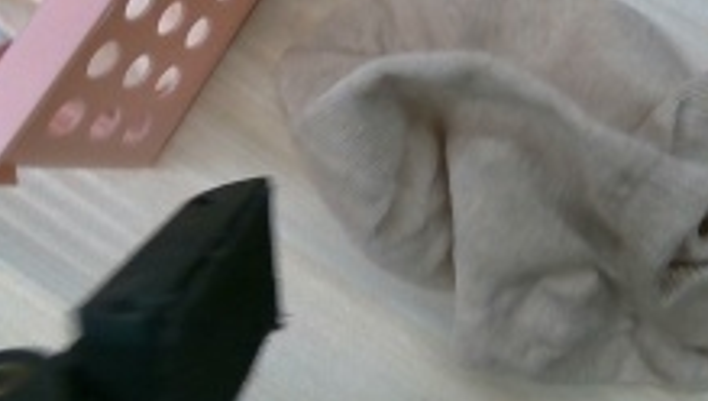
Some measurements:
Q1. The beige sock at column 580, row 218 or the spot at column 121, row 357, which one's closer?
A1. spot at column 121, row 357

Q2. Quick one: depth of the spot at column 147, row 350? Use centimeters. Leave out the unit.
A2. 6.7

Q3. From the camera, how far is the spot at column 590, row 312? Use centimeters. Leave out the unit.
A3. 17.5

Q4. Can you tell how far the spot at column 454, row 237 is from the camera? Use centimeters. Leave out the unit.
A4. 18.3

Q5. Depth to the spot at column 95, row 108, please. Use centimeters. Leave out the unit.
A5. 16.8

